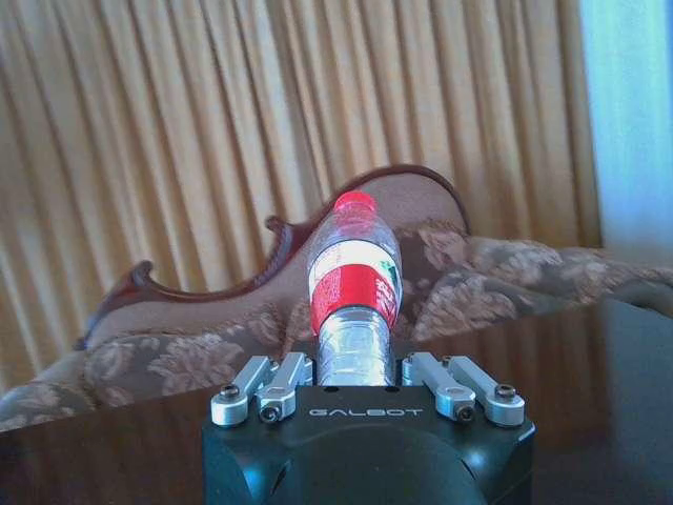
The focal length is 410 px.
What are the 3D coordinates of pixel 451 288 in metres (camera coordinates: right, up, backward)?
(0.329, -0.094, -1.134)

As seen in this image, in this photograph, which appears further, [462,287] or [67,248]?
[67,248]

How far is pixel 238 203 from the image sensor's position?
2152 mm

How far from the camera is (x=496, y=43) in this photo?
2153mm

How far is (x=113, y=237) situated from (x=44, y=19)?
107.5 cm

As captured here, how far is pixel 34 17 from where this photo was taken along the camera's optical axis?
1949 mm

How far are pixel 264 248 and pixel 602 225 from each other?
5.447 feet

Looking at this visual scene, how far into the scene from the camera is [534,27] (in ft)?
7.208

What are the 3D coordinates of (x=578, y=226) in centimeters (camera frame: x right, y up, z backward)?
(140.0, 15.9, -232.0)

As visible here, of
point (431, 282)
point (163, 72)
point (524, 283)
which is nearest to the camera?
point (524, 283)

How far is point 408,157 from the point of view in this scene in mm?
2216

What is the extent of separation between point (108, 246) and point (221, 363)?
112.2 centimetres

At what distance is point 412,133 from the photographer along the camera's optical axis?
2.232 m

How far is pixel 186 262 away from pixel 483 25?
2.010 metres

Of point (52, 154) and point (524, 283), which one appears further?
point (52, 154)

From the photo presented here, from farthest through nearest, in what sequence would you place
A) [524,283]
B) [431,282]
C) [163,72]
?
1. [163,72]
2. [431,282]
3. [524,283]

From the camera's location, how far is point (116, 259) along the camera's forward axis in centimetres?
214.6

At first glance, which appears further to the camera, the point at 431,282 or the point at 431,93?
the point at 431,93

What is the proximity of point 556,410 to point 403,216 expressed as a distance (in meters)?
1.296

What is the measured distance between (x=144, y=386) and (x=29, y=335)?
1.188 m

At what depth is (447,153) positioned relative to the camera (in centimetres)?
222.3

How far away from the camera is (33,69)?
6.490 feet

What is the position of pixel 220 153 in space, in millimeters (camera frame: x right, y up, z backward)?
(-573, 522, -2108)
